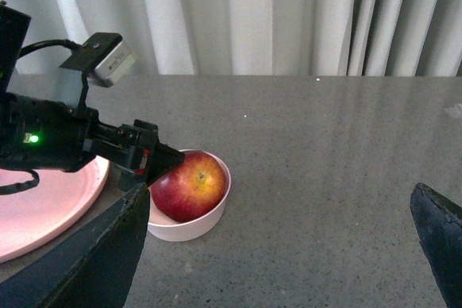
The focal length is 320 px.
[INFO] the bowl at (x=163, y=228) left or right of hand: Left
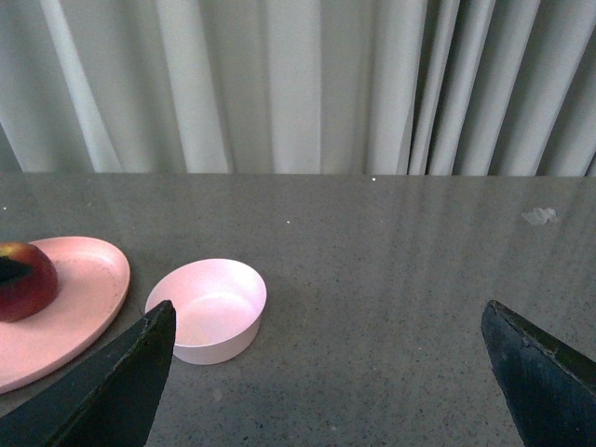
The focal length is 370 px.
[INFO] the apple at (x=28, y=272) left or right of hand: Left
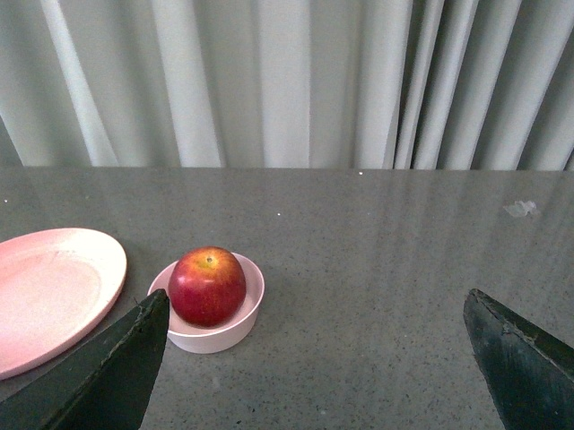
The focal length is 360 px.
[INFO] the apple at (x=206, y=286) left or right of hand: Left
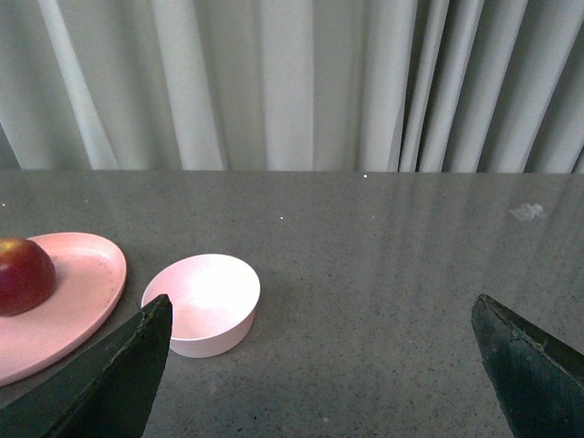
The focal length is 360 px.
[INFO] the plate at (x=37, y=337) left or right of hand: Left
